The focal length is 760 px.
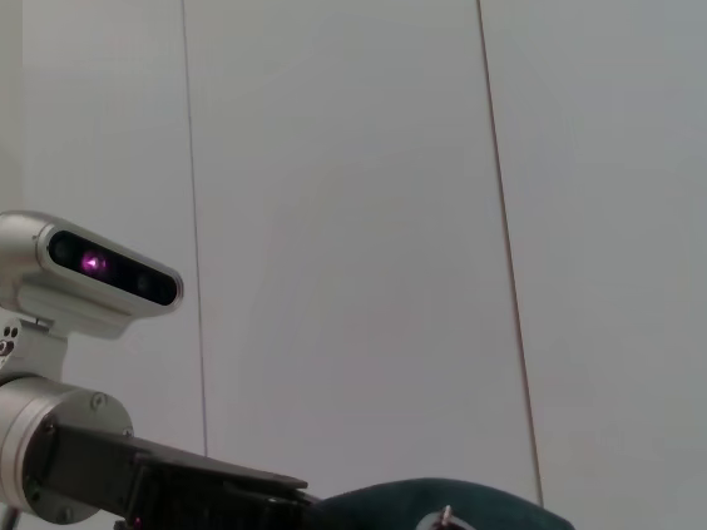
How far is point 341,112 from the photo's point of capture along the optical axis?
2.329ft

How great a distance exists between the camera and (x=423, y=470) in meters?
0.617

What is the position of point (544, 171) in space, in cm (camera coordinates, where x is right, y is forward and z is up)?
(14.4, 57.5, 7.1)

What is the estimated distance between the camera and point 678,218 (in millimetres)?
511

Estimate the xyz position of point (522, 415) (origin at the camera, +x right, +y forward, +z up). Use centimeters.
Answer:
(12.5, 56.8, -11.2)

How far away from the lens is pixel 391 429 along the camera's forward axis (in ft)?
2.104

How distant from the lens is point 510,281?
0.585 metres

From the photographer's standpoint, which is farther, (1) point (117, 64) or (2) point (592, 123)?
(1) point (117, 64)

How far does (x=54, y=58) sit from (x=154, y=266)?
77.9 centimetres

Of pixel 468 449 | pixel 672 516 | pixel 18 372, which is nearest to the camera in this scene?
pixel 18 372

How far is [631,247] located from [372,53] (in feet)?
0.982

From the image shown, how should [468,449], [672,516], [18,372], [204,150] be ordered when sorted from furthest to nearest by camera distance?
[204,150] → [468,449] → [672,516] → [18,372]

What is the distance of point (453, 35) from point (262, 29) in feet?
0.780

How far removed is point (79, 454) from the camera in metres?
0.307

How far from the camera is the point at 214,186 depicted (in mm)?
815

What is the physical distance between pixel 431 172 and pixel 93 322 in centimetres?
34.0

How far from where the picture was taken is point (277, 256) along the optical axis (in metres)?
0.746

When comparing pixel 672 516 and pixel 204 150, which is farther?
pixel 204 150

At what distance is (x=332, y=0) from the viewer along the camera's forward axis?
72.9 cm

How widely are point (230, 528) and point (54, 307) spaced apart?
16.4 cm

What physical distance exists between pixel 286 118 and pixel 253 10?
13.4 centimetres

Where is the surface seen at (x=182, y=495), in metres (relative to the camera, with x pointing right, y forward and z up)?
(-0.060, 0.269, -0.081)

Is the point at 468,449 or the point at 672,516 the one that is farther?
the point at 468,449
